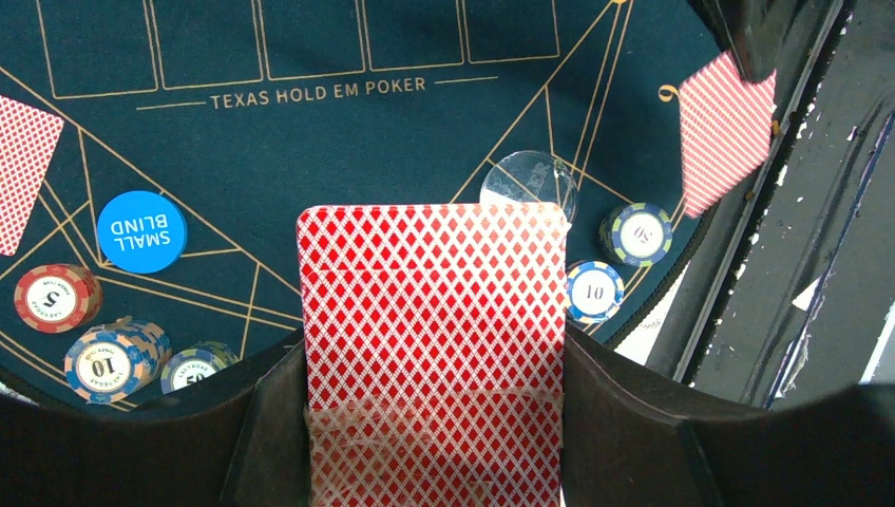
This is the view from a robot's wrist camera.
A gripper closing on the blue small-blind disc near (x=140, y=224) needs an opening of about 5.1 centimeters.
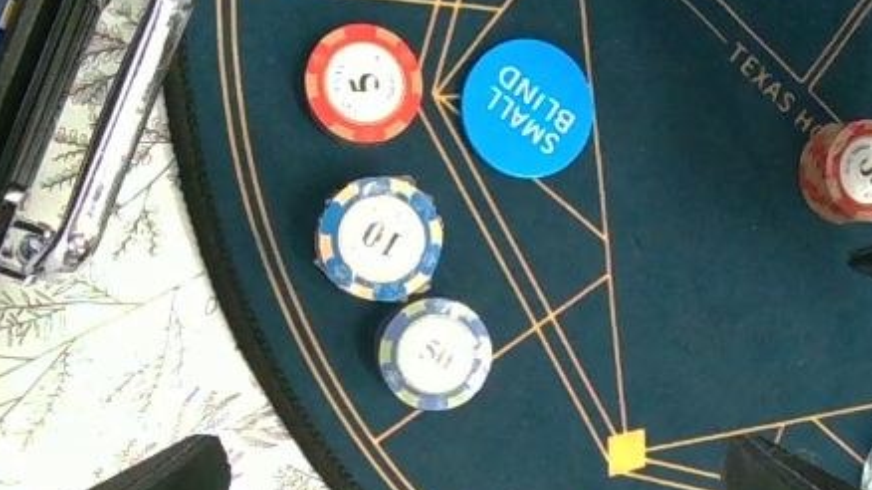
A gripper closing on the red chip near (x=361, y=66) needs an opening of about 3.9 centimeters.
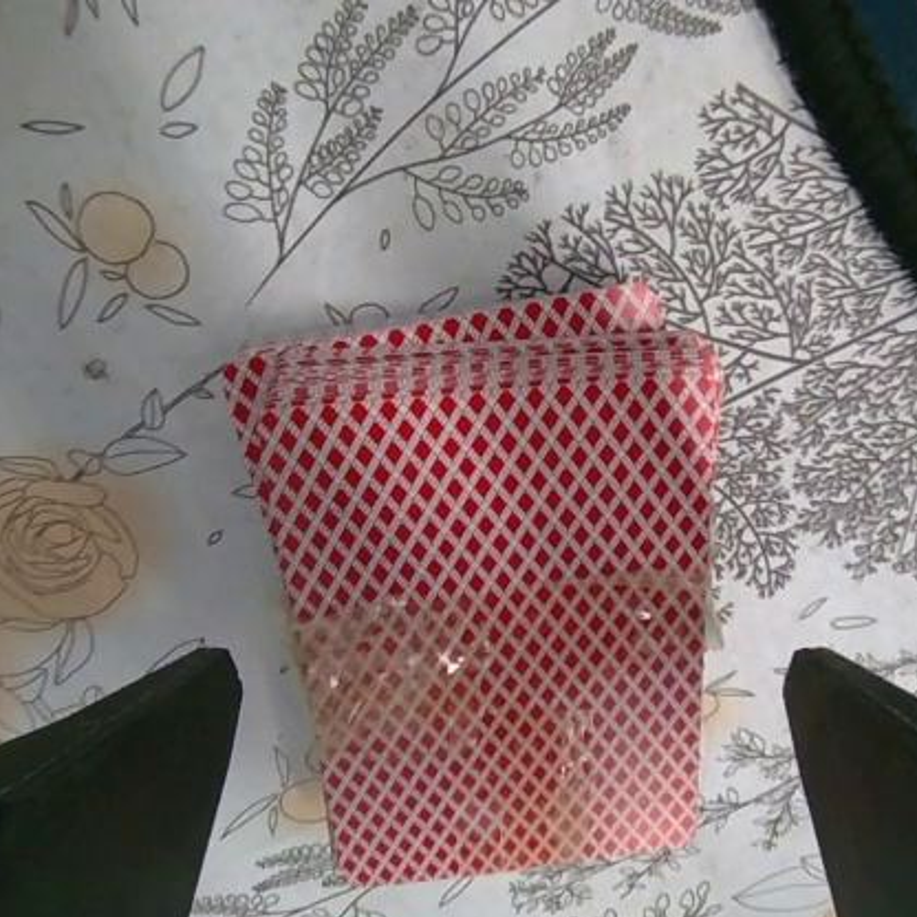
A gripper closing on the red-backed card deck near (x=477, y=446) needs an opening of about 6.3 centimeters.
